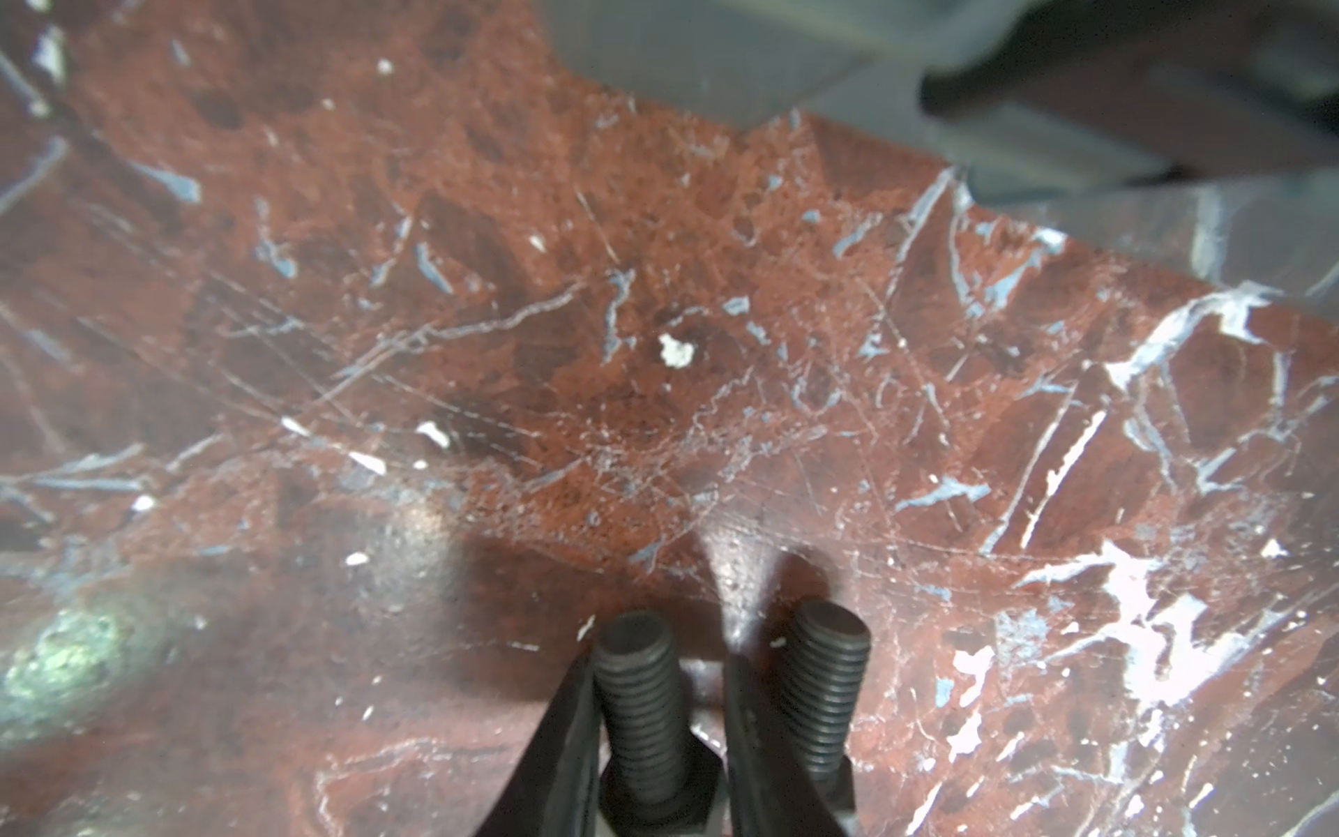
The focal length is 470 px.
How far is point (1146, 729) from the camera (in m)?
0.139
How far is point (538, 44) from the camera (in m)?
0.066
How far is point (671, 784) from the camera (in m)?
0.063
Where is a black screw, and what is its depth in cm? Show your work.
Location: (825, 658)
Opposite edges: (777, 681), (856, 701)
Size in the image = sqrt((856 - 777)^2 + (701 - 681)^2) = 81 px
Real size ≈ 1.5 cm
Distance = focal length * real size / size in the image = 470 * 1.5 / 81 = 8.7 cm
